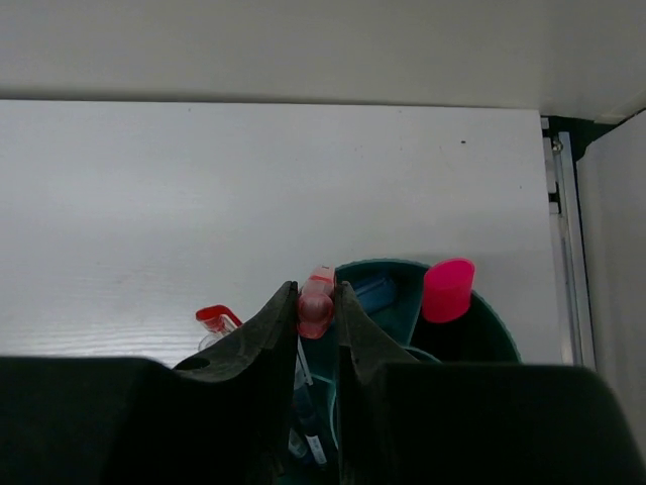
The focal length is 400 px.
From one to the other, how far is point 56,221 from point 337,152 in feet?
0.74

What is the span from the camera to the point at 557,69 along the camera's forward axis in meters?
0.27

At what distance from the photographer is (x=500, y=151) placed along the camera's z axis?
1.074 feet

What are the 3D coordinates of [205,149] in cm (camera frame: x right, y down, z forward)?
(-10.1, -7.2, 31.6)

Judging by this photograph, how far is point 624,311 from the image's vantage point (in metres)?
0.33

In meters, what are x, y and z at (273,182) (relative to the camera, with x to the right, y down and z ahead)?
(-0.047, -0.045, 0.315)

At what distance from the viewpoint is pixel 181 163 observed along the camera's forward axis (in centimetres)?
31.4

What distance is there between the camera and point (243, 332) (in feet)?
0.31

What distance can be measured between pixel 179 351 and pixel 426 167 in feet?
0.78

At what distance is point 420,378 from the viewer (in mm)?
33

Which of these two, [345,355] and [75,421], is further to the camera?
[345,355]

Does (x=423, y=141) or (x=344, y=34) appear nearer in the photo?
(x=344, y=34)

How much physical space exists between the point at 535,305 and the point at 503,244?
0.176 feet

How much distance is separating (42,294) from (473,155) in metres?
0.35

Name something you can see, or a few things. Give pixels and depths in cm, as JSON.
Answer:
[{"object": "capped marker", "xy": [447, 289], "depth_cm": 19.1}, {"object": "pen", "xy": [317, 309], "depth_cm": 13.4}]

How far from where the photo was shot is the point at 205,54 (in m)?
0.26

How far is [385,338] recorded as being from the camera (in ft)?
0.30

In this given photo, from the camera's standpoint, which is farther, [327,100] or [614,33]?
[327,100]
